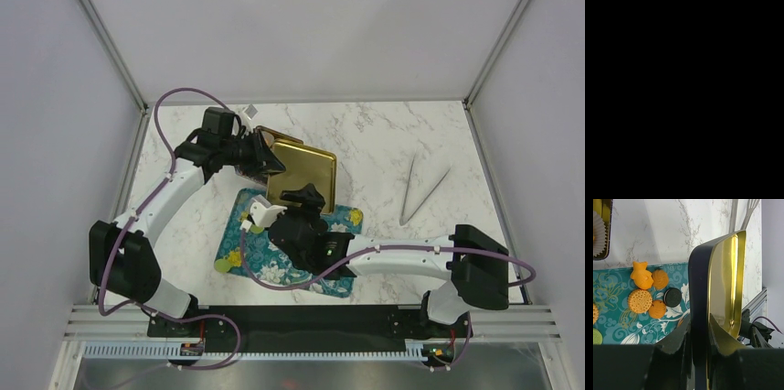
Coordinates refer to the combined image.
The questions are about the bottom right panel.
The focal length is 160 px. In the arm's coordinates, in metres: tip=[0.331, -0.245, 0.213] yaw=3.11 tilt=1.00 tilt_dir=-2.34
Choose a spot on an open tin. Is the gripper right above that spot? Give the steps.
Open tin: at (595, 258)
Going straight down, the gripper lands at: (622, 290)
Error right in the picture ~ -0.047 m
Error up in the picture ~ 0.056 m
Picture right, in the arm's axes = (cos(yaw), sin(yaw)) = (cos(3.11), sin(3.11)) = (-1.000, 0.032)
Picture up, in the arm's axes = (-sin(yaw), cos(yaw)) = (-0.032, -1.000)
Move = error right * picture right + error up * picture up = -0.047 * (-1.000, 0.032) + 0.056 * (-0.032, -1.000) = (0.045, -0.058) m
Goal = tip + move = (0.331, -0.245) + (0.045, -0.058) = (0.376, -0.303) m
Length of the move = sqrt(0.045**2 + (-0.058)**2) = 0.073 m
Lined up (within 0.02 m)? 0.073 >= 0.02, so no
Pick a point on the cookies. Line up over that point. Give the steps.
Cookies: at (643, 300)
Going straight down, the gripper lands at: (622, 290)
Error right in the picture ~ 0.034 m
Error up in the picture ~ -0.024 m
Picture right, in the arm's axes = (cos(yaw), sin(yaw)) = (cos(3.11), sin(3.11)) = (-1.000, 0.032)
Picture up, in the arm's axes = (-sin(yaw), cos(yaw)) = (-0.032, -1.000)
Move = error right * picture right + error up * picture up = 0.034 * (-1.000, 0.032) + (-0.024) * (-0.032, -1.000) = (-0.033, 0.025) m
Goal = tip + move = (0.331, -0.245) + (-0.033, 0.025) = (0.298, -0.220) m
Length of the move = sqrt((-0.033)**2 + 0.025**2) = 0.041 m
Lined up to begin with (within 0.02 m)? 0.041 >= 0.02, so no
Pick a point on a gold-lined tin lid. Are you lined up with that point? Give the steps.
Gold-lined tin lid: at (726, 282)
Going straight down, the gripper lands at: (622, 290)
Error right in the picture ~ 0.086 m
Error up in the picture ~ 0.020 m
Picture right, in the arm's axes = (cos(yaw), sin(yaw)) = (cos(3.11), sin(3.11)) = (-1.000, 0.032)
Picture up, in the arm's axes = (-sin(yaw), cos(yaw)) = (-0.032, -1.000)
Move = error right * picture right + error up * picture up = 0.086 * (-1.000, 0.032) + 0.020 * (-0.032, -1.000) = (-0.087, -0.017) m
Goal = tip + move = (0.331, -0.245) + (-0.087, -0.017) = (0.244, -0.262) m
Length of the move = sqrt((-0.087)**2 + (-0.017)**2) = 0.089 m
Lined up (within 0.02 m)? 0.089 >= 0.02, so no
